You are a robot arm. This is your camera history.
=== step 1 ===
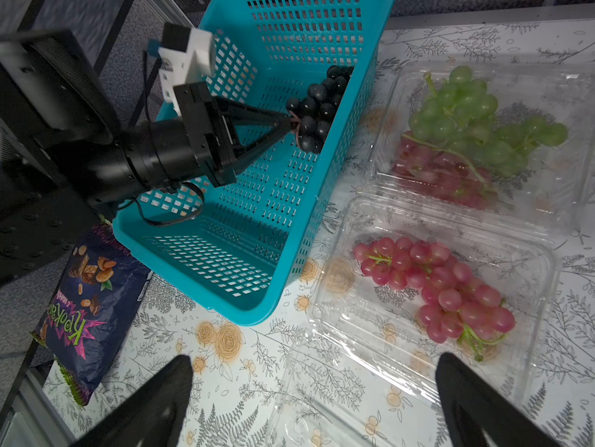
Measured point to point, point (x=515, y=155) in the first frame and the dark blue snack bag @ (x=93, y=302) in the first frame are 0.58 metres apart.
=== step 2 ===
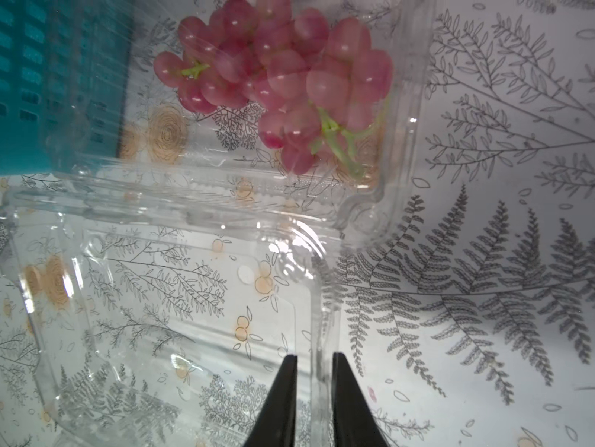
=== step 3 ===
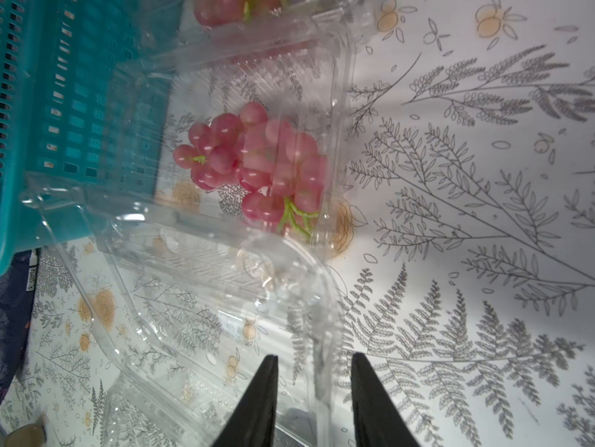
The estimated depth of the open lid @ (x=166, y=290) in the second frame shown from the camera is 0.20 metres.
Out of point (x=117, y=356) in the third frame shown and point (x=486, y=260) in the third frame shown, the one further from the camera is point (x=117, y=356) in the third frame shown.
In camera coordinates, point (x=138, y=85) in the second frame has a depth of 0.20 metres.
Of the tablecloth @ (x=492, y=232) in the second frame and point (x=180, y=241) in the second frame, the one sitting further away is point (x=180, y=241) in the second frame.
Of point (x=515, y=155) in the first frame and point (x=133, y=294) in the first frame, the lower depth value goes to point (x=515, y=155) in the first frame.
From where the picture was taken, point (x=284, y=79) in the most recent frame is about 0.19 metres away.
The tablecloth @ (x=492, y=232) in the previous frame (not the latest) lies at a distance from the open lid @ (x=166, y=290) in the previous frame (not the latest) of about 0.21 metres.
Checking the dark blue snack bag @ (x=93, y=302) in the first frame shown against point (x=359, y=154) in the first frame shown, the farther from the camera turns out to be the dark blue snack bag @ (x=93, y=302) in the first frame shown.
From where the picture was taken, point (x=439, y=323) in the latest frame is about 0.14 metres away.
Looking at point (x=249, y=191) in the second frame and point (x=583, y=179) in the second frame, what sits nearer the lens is point (x=583, y=179) in the second frame.
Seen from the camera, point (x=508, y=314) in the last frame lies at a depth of 0.12 metres.
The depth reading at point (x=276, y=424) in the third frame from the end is 0.29 metres.
